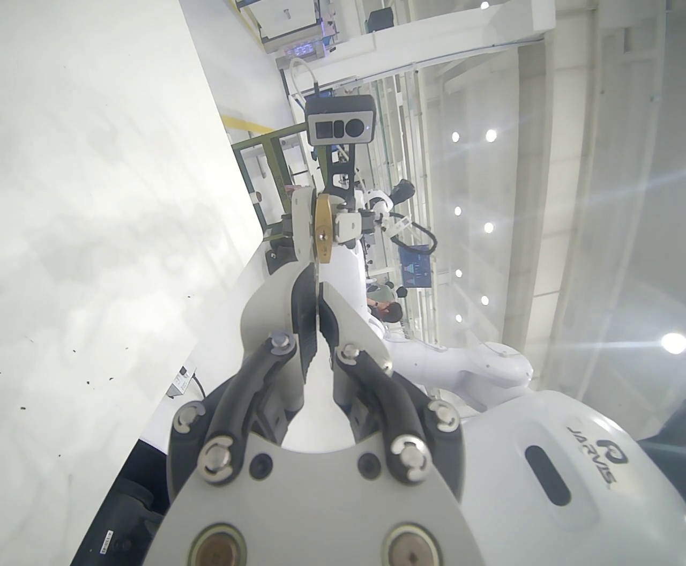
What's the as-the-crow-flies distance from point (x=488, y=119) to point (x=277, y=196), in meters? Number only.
3.64
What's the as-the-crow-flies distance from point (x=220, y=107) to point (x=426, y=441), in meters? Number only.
2.75
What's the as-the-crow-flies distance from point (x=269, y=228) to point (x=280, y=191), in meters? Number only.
0.42
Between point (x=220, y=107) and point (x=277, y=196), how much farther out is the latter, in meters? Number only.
0.78
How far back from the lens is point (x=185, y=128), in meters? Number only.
0.42
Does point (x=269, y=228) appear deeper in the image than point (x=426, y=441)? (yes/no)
Yes.
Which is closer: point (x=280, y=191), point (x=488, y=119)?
point (x=280, y=191)
